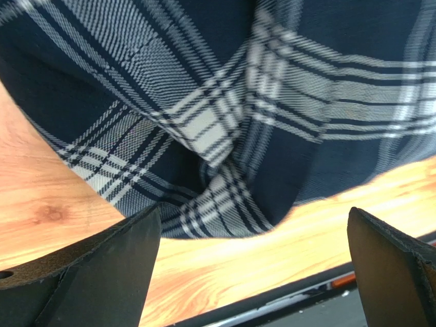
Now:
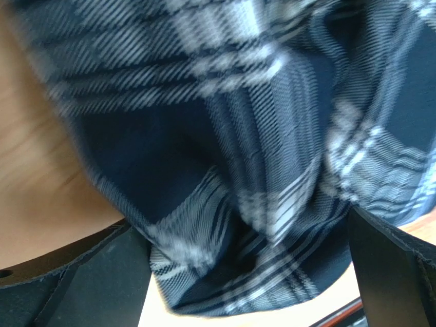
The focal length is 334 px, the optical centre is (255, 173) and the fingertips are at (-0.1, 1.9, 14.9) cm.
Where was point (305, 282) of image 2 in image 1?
[256, 212]
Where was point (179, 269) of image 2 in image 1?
[127, 188]
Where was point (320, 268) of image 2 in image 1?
[271, 200]
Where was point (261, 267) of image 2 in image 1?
[215, 192]
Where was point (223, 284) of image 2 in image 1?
[181, 206]
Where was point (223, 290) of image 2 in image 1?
[180, 211]
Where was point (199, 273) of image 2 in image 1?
[151, 191]
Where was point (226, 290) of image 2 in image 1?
[182, 212]
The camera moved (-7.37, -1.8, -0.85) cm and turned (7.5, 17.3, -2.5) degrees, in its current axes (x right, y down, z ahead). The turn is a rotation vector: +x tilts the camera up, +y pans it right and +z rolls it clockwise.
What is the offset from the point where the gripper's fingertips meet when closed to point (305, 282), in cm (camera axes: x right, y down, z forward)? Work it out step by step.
Same point in image 1: (256, 212)
Lens distortion: small
With the camera's turn undone = (256, 212) rotated by (-7.5, -17.3, 2.5) degrees = (148, 258)
Shift in x = 148 - 305 = -157 px
Pixels from centre = 148 - 255 = -107 px
Depth = (focal length · move right - pixels from centre · move ahead) / shift = (334 · (-7.37) - (-107) · (-0.85)) / (-157) = (-2461.58 - 90.95) / (-157) = -2552.53 / (-157) = 16.3 cm
Right of the camera = (x - centre x) · depth / focal length = (305 - 255) · 16.3 / 334 = 2.4 cm
Down from the camera = (y - centre y) · depth / focal length = (282 - 173) · 16.3 / 334 = 5.3 cm
Offset = (right, down, depth) - fingertips = (2.4, 5.3, 16.3) - (-0.1, 1.9, 14.9) = (2.5, 3.4, 1.4) cm
If I closed now, would that point be between the fingertips? no
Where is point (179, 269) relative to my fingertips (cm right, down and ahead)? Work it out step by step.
Same point in image 1: (127, 188)
Lens distortion: small
With the camera's turn undone = (127, 188) rotated by (-7.5, -17.3, 2.5) degrees = (-14, 231)
Shift in x = -14 - 179 = -193 px
Pixels from centre = -14 - 255 = -269 px
Depth = (focal length · move right - pixels from centre · move ahead) / shift = (334 · (-7.37) - (-269) · (-0.85)) / (-193) = (-2461.58 - 228.65) / (-193) = -2690.23 / (-193) = 13.9 cm
Right of the camera = (x - centre x) · depth / focal length = (179 - 255) · 13.9 / 334 = -3.2 cm
Down from the camera = (y - centre y) · depth / focal length = (269 - 173) · 13.9 / 334 = 4.0 cm
Offset = (right, down, depth) - fingertips = (-3.2, 4.0, 13.9) - (-0.1, 1.9, 14.9) = (-3.1, 2.1, -1.0) cm
If I closed now, would that point be between the fingertips? maybe
